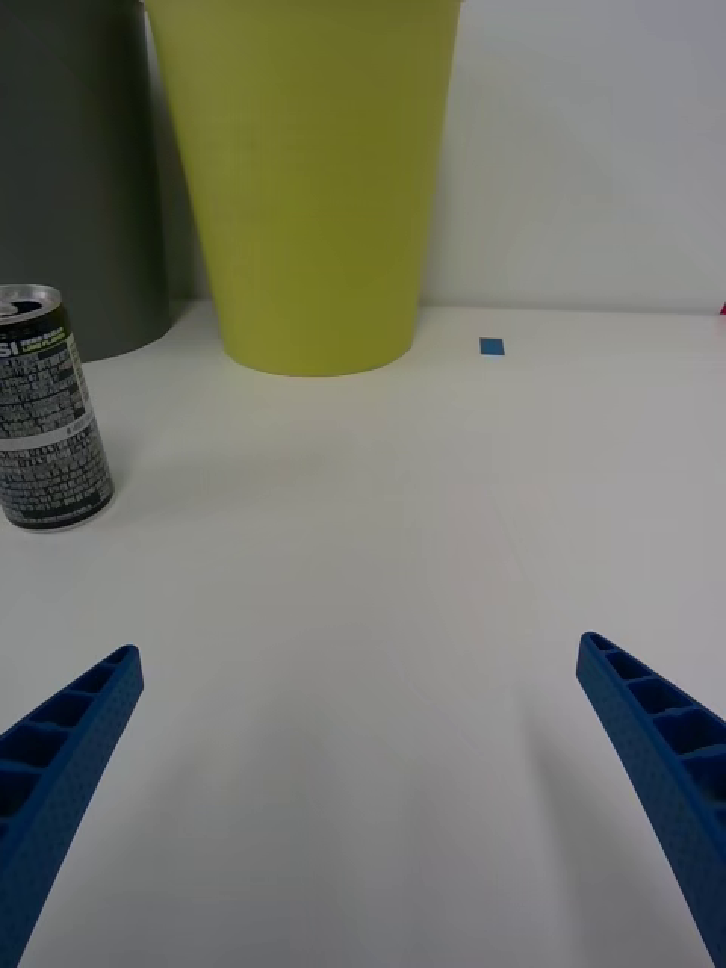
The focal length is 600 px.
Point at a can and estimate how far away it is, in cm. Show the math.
Position in the image: (52, 451)
Edge pixels: (56, 291), (56, 528)
Apparent size = 528 - 291 = 237 px
Real size ≈ 10.8 cm
Distance from the camera = focal length × real size / apparent size = 600 × 10.8 / 237 = 27.3 cm
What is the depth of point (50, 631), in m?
0.23
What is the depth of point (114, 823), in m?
0.17
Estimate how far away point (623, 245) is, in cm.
53.1
